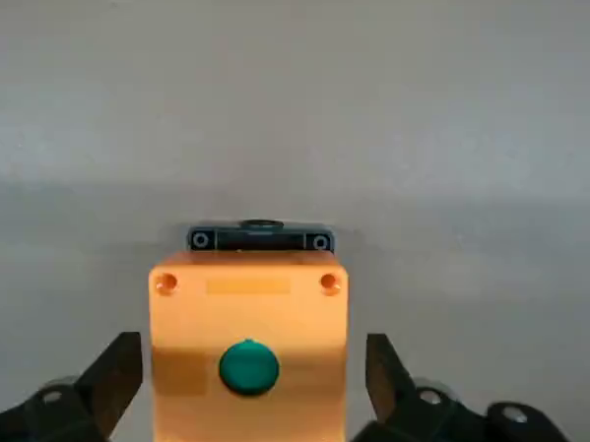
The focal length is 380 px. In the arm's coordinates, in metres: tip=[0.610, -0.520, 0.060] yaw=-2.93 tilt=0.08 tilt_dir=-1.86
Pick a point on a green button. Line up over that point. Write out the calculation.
Green button: pixel (249, 366)
Going straight down, the gripper lands at: (256, 338)
Error right in the picture ≈ -0.001 m
Error up in the picture ≈ 0.000 m
Picture right, in the arm's axes = (cos(yaw), sin(yaw)) = (cos(-2.93), sin(-2.93)) = (-0.978, -0.210)
Picture up, in the arm's axes = (-sin(yaw), cos(yaw)) = (0.210, -0.978)
Move = error right · picture right + error up · picture up = -0.001 · (-0.978, -0.210) + 0.000 · (0.210, -0.978) = (0.001, 0.000) m
New position = tip + move = (0.610, -0.520) + (0.001, 0.000) = (0.611, -0.520) m
Length of the move = √(0.001² + 0.000²) = 0.001 m
Lined up before moving (within 0.02 m)? 0.001 < 0.02, so yes
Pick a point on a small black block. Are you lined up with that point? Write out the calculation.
Small black block: pixel (260, 240)
Going straight down, the gripper lands at: (256, 338)
Error right in the picture ≈ 0.002 m
Error up in the picture ≈ 0.037 m
Picture right, in the arm's axes = (cos(yaw), sin(yaw)) = (cos(-2.93), sin(-2.93)) = (-0.978, -0.210)
Picture up, in the arm's axes = (-sin(yaw), cos(yaw)) = (0.210, -0.978)
Move = error right · picture right + error up · picture up = 0.002 · (-0.978, -0.210) + 0.037 · (0.210, -0.978) = (0.006, -0.037) m
New position = tip + move = (0.610, -0.520) + (0.006, -0.037) = (0.616, -0.557) m
Length of the move = √(0.006² + (-0.037)²) = 0.037 m
Lined up (within 0.02 m)? 0.037 ≥ 0.02, so no
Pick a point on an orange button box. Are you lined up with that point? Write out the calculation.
Orange button box: pixel (247, 299)
Going straight down, the gripper lands at: (256, 338)
Error right in the picture ≈ -0.002 m
Error up in the picture ≈ 0.023 m
Picture right, in the arm's axes = (cos(yaw), sin(yaw)) = (cos(-2.93), sin(-2.93)) = (-0.978, -0.210)
Picture up, in the arm's axes = (-sin(yaw), cos(yaw)) = (0.210, -0.978)
Move = error right · picture right + error up · picture up = -0.002 · (-0.978, -0.210) + 0.023 · (0.210, -0.978) = (0.007, -0.022) m
New position = tip + move = (0.610, -0.520) + (0.007, -0.022) = (0.617, -0.542) m
Length of the move = √(0.007² + (-0.022)²) = 0.023 m
Lined up (within 0.02 m)? 0.023 ≥ 0.02, so no
